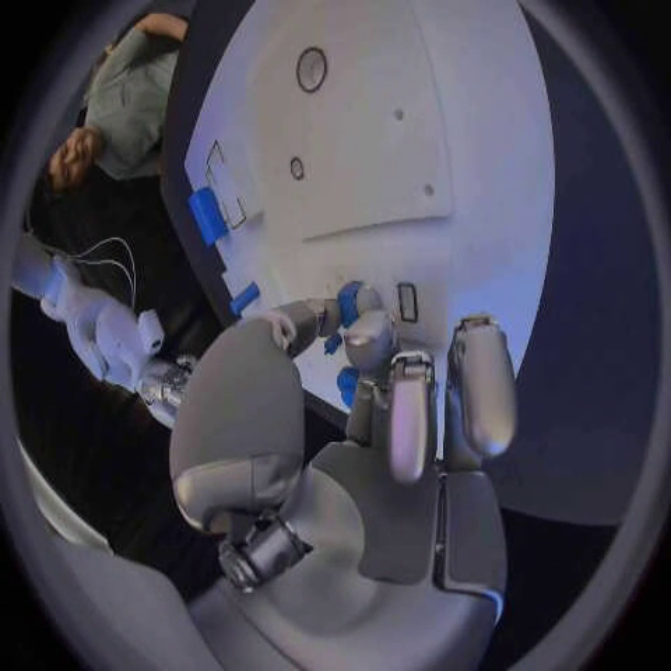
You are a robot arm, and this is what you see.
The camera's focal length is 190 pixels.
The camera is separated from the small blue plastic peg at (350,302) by 4.9 inches.
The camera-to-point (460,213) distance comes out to 2.8 inches.
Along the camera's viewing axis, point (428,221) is 3.3 inches out.
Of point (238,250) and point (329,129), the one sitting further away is point (238,250).
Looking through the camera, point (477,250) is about 2.9 inches away.
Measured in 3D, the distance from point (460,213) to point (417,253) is 1.2 inches.
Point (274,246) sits 6.7 inches from the camera.
